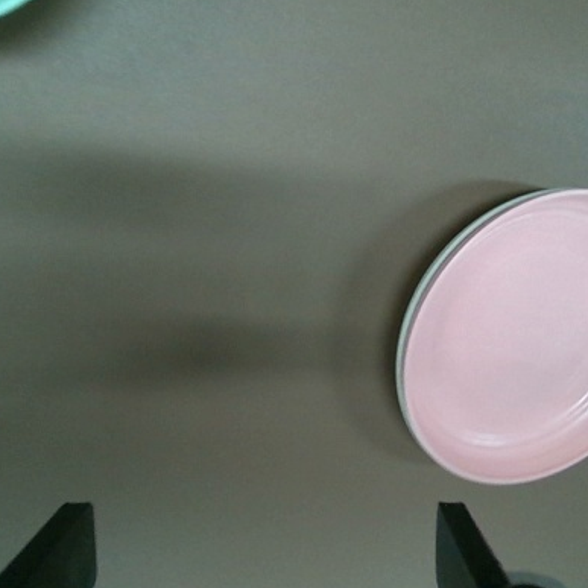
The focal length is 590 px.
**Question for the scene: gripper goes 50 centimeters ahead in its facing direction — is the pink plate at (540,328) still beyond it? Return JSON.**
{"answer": false}

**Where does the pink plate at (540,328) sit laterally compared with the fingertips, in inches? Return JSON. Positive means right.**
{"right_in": 6}

